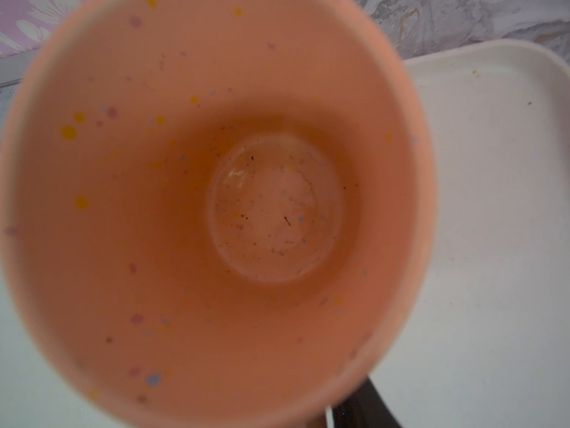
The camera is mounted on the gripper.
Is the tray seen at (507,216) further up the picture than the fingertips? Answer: Yes.
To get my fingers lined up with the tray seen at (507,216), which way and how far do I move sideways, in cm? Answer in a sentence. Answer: The sideways correction needed to align the end effector with the tray seen at (507,216) is 11.2 cm to the right.
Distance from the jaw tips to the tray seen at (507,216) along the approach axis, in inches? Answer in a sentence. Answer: Depth-wise, along the approach, the tray seen at (507,216) lies in front of the fingers by 1.8 in.
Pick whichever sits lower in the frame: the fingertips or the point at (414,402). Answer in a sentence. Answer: In the frame, the point at (414,402) appears lower than the fingertips.
